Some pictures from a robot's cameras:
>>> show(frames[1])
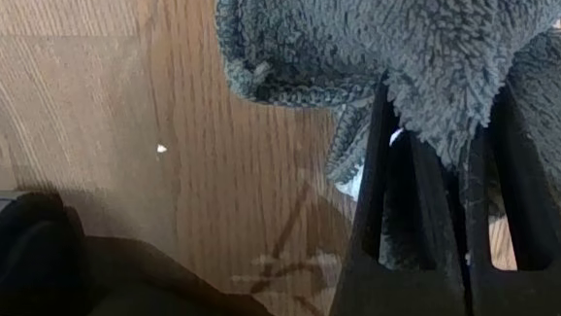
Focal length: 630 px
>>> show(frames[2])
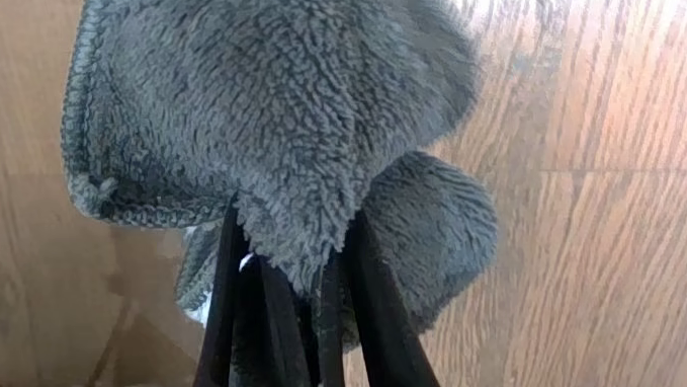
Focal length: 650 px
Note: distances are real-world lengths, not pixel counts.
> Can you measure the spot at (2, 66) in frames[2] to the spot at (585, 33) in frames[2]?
Just about 38.1 cm.
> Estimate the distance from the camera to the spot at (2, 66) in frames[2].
Approximately 40.9 cm.
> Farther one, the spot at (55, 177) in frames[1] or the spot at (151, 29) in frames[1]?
The spot at (55, 177) in frames[1] sits farther back.
